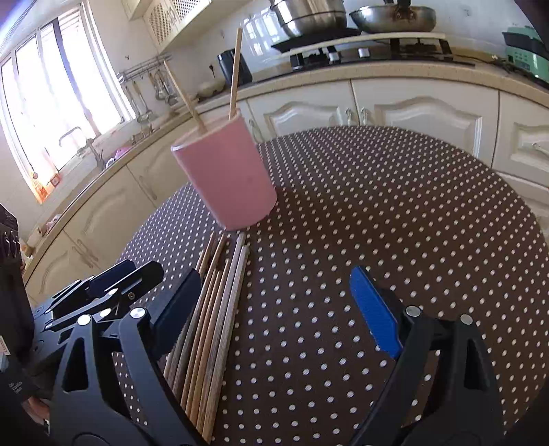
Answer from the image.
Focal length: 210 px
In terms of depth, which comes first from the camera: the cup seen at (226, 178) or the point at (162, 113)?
The cup seen at (226, 178) is nearer the lens.
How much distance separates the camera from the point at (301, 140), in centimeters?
It's about 35.8 cm away.
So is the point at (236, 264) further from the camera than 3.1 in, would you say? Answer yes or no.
yes
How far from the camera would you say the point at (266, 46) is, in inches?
Roughly 41.2 in.
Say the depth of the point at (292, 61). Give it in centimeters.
77.8 cm from the camera.
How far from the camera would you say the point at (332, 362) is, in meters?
Somewhere near 0.105 m.
